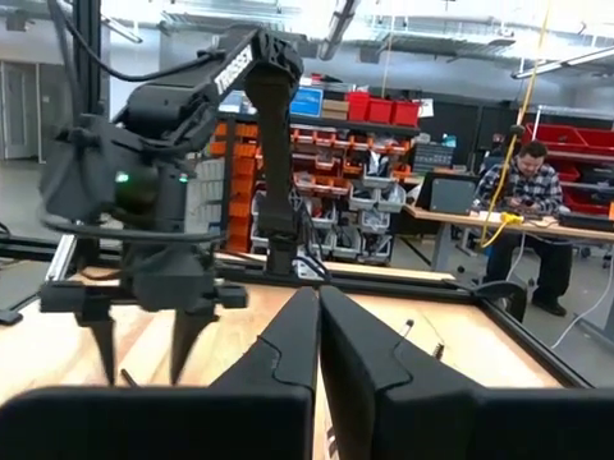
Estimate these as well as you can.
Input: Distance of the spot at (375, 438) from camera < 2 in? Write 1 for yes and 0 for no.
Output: 0
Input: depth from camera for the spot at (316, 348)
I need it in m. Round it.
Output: The z-distance from the camera to the spot at (316, 348) is 0.07 m.
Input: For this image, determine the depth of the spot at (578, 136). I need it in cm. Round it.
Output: The spot at (578, 136) has a depth from the camera of 391 cm.
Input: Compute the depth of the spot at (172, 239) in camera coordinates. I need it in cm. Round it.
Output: In this image, the depth of the spot at (172, 239) is roughly 31 cm.
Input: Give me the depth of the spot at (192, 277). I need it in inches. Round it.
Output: The distance from the camera to the spot at (192, 277) is 12 in.
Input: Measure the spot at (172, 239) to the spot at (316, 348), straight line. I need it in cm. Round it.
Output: The 3D distance between the spot at (172, 239) and the spot at (316, 348) comes to 26 cm.
